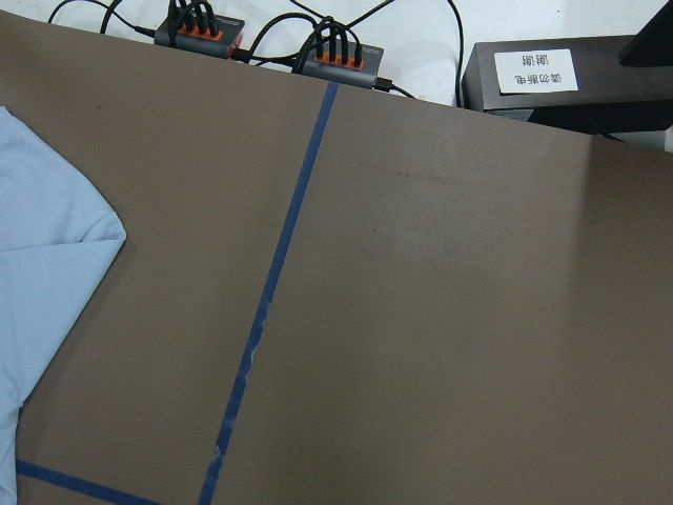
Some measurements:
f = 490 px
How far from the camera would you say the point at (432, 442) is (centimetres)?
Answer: ~38.7 cm
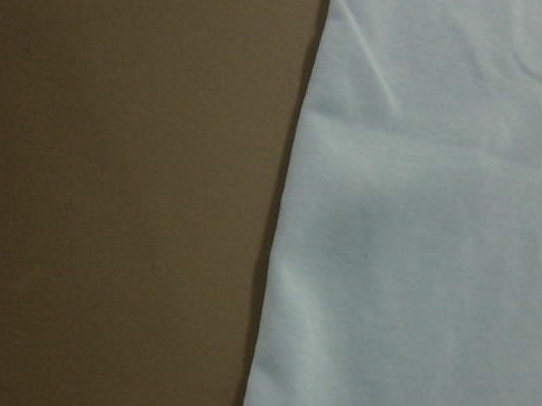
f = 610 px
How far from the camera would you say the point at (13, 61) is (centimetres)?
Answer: ~16.5 cm
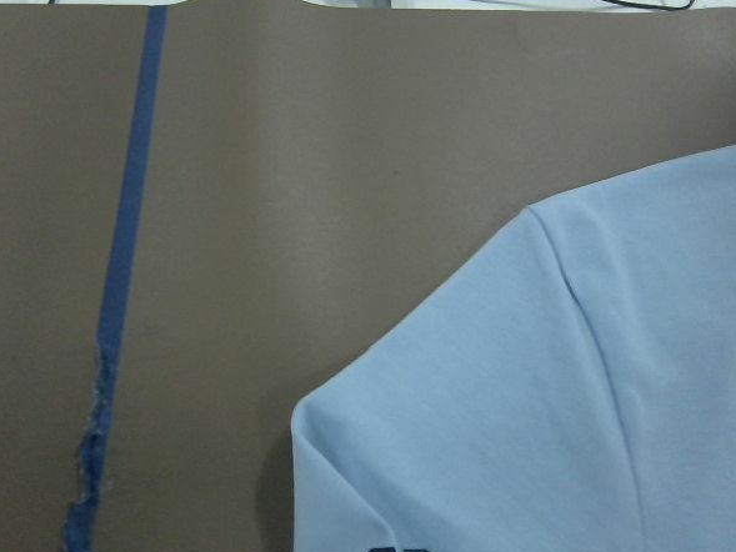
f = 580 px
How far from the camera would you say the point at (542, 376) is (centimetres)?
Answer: ~23.2 cm
